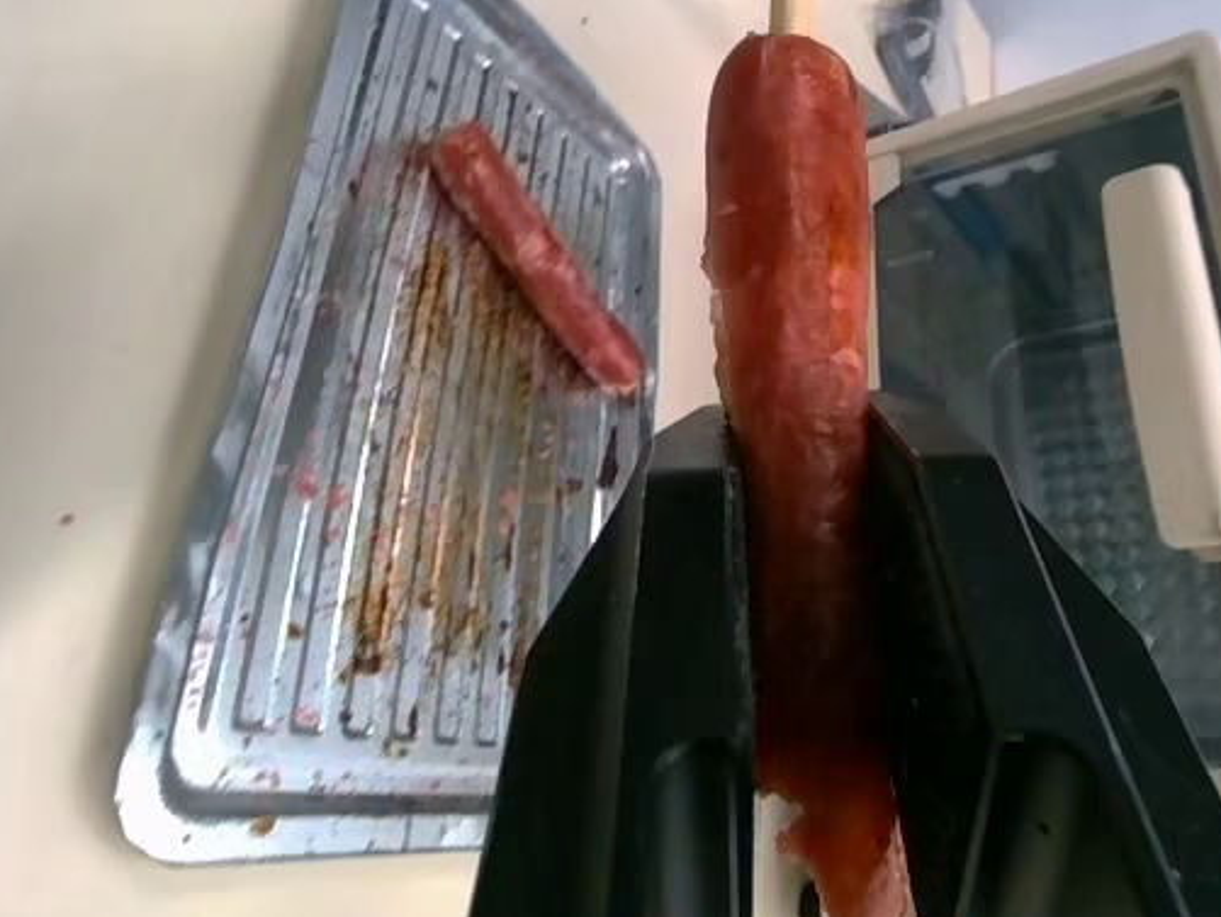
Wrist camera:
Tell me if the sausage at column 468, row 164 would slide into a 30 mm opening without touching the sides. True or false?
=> True
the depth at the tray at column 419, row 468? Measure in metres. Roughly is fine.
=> About 0.23 m
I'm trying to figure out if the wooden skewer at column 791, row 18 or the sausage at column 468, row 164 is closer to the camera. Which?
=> The wooden skewer
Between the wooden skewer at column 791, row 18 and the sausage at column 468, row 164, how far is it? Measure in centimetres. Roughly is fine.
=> About 15 cm
